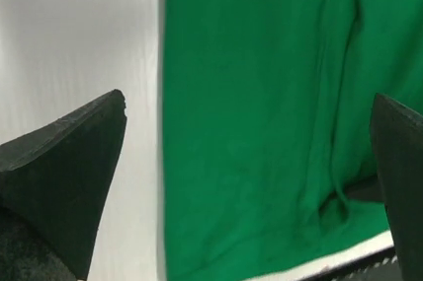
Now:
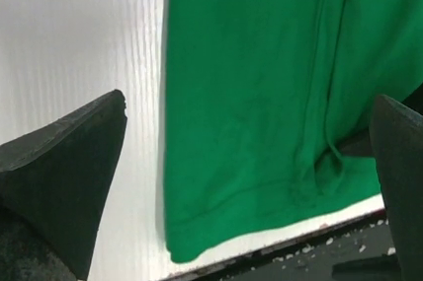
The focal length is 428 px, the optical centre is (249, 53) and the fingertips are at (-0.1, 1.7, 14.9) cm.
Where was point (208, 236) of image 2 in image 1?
out of view
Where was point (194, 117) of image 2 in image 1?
[192, 173]
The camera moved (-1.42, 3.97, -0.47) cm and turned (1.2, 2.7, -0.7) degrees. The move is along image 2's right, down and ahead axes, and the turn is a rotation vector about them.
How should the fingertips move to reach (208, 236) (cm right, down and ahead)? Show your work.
Match in image 1: out of view, so can't triangulate
Depth by eye ~ 28.0 cm
Right of the camera = (x - centre x) * depth / focal length = (208 - 249) * 28.0 / 428 = -2.7 cm
Down from the camera = (y - centre y) * depth / focal length = (236 - 53) * 28.0 / 428 = 12.0 cm
From the fingertips = (right, down, depth) - fingertips = (-2.7, 12.0, 28.0) - (-0.1, 1.7, 14.9) = (-2.6, 10.3, 13.1) cm
Is that point where the fingertips would close? no
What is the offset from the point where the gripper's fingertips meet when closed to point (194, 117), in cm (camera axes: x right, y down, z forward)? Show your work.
Match in image 1: (192, 173)
Lens distortion: small
With the camera's turn undone = (192, 173) rotated by (-1.2, -2.7, 0.7) degrees = (169, 183)
Disparity in y = 183 - 117 = 66 px
Pixels from centre = 183 - 53 = 130 px
Depth = (focal length * move down - pixels from centre * move ahead) / disparity = (428 * 3.97 - 130 * (-0.47)) / 66 = (1699.16 - (-61.1)) / 66 = 1760.26 / 66 = 26.7 cm
Right of the camera = (x - centre x) * depth / focal length = (194 - 249) * 26.7 / 428 = -3.4 cm
Down from the camera = (y - centre y) * depth / focal length = (117 - 53) * 26.7 / 428 = 4.0 cm
From the fingertips = (right, down, depth) - fingertips = (-3.4, 4.0, 26.7) - (-0.1, 1.7, 14.9) = (-3.3, 2.3, 11.8) cm
Is that point where the fingertips would close? no
